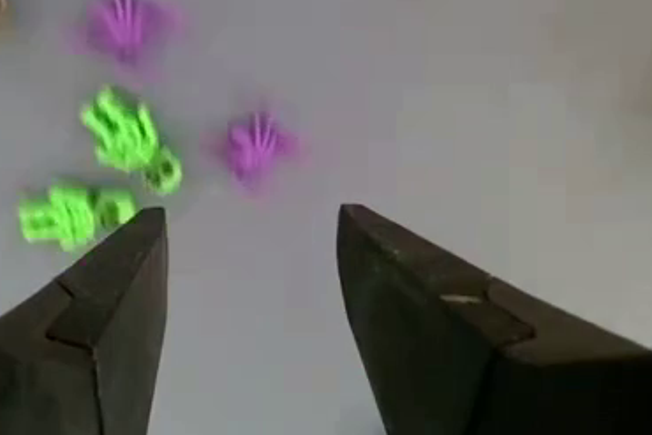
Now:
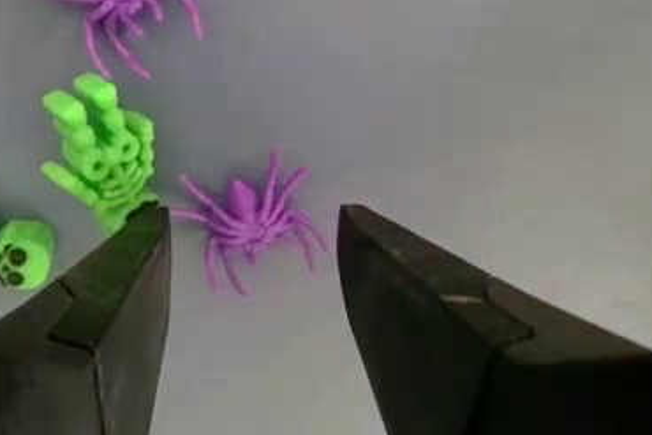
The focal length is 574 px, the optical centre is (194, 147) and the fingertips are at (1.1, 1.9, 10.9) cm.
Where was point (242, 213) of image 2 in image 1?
[242, 147]
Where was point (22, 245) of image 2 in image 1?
[112, 202]
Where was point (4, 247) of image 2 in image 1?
[103, 205]
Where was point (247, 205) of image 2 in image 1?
[245, 141]
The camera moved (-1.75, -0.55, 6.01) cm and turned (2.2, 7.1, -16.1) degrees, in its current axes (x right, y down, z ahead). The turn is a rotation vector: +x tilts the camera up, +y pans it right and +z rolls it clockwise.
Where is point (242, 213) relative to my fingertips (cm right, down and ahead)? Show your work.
Match in image 1: (242, 147)
Lens distortion: small
With the camera's turn undone = (242, 147) rotated by (-2.2, -7.1, 16.1) degrees = (167, 172)
Disparity in x = 167 − 242 = -75 px
Pixels from centre = 167 − 194 = -27 px
Depth = (focal length × move right − pixels from centre × move ahead) / disparity = (574 × (-1.75) − (-27) × 6.01) / (-75) = (-1004.5 − (-162.27)) / (-75) = -842.23 / (-75) = 11.2 cm
Right of the camera = (x − centre x) × depth / focal length = (242 − 194) × 11.2 / 574 = 0.9 cm
Down from the camera = (y − centre y) × depth / focal length = (213 − 147) × 11.2 / 574 = 1.3 cm
From the fingertips = (right, down, depth) − fingertips = (0.9, 1.3, 11.2) − (1.1, 1.9, 10.9) = (-0.2, -0.6, 0.3) cm
Between the fingers? yes
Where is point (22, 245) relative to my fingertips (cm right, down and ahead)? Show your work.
Match in image 1: (112, 202)
Lens distortion: small
With the camera's turn undone = (112, 202) rotated by (-2.2, -7.1, 16.1) degrees = (22, 190)
Disparity in y = 190 − 245 = -55 px
Pixels from centre = 190 − 147 = 43 px
Depth = (focal length × move down − pixels from centre × move ahead) / disparity = (574 × (-0.55) − 43 × 6.01) / (-55) = (-315.7 − 258.43) / (-55) = -574.13 / (-55) = 10.4 cm
Right of the camera = (x − centre x) × depth / focal length = (22 − 194) × 10.4 / 574 = -3.1 cm
Down from the camera = (y − centre y) × depth / focal length = (245 − 147) × 10.4 / 574 = 1.8 cm
From the fingertips = (right, down, depth) − fingertips = (-3.1, 1.8, 10.4) − (1.1, 1.9, 10.9) = (-4.2, -0.1, -0.5) cm
Between the fingers? maybe
